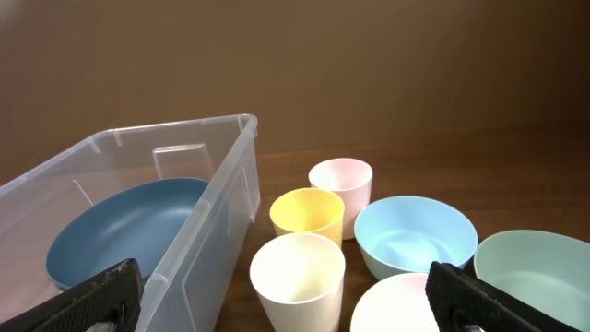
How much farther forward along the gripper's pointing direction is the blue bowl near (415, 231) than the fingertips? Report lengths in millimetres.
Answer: 225
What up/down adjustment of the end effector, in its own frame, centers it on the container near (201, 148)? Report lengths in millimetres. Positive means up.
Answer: -98
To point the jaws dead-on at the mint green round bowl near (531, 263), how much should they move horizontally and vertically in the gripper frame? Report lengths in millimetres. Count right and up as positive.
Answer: 232, -136
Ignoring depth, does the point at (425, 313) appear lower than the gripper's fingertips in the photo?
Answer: yes
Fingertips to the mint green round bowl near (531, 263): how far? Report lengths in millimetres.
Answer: 309
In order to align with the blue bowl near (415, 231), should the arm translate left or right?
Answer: right
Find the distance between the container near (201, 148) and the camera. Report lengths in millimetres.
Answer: 461
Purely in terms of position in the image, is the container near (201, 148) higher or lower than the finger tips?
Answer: higher
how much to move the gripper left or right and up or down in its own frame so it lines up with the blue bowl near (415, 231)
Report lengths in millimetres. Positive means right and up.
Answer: 148, -153
